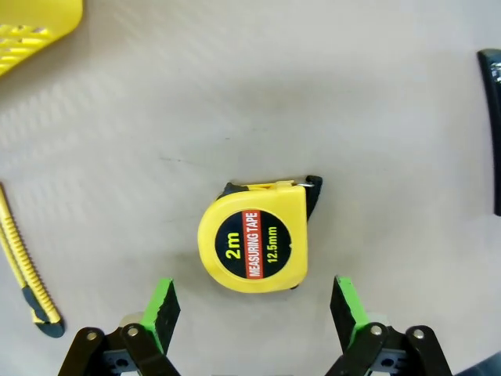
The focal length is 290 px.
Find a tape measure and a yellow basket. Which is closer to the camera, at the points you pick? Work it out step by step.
Tape measure: pixel (253, 238), depth ~ 14.3 cm
Yellow basket: pixel (32, 23), depth ~ 8.7 cm
Compare the depths: 8.7 < 14.3
Answer: yellow basket
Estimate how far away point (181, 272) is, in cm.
17.5
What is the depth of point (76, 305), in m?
0.186
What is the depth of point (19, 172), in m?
0.157
